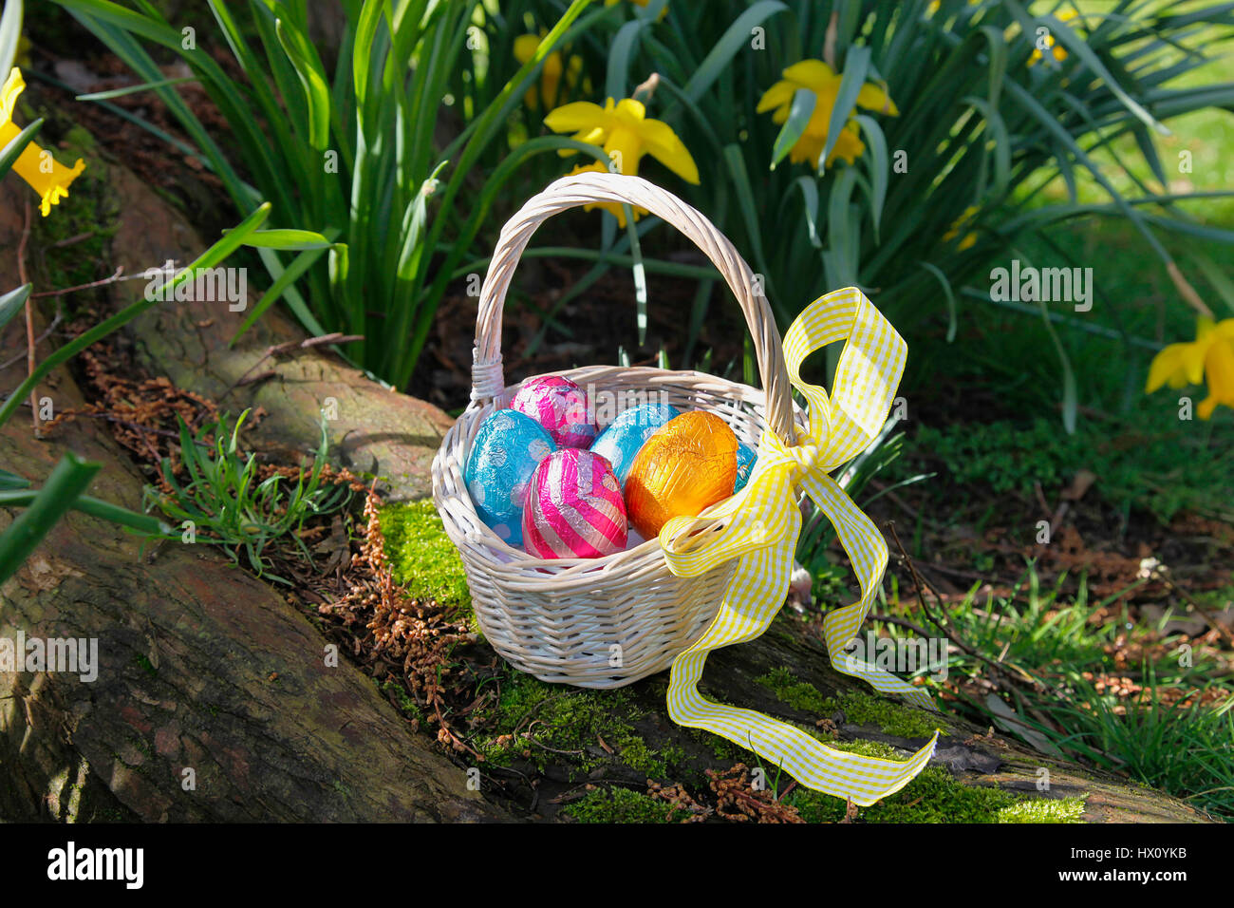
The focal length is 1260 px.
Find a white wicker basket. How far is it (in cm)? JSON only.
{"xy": [637, 580], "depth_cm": 46.7}
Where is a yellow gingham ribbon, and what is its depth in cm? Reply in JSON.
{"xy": [775, 546], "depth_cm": 48.5}
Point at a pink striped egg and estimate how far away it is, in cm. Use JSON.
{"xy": [574, 508], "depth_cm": 49.6}
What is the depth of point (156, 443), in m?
0.618
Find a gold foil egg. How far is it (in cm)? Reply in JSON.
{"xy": [682, 471], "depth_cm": 50.5}
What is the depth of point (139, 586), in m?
0.522
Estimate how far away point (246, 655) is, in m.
0.506
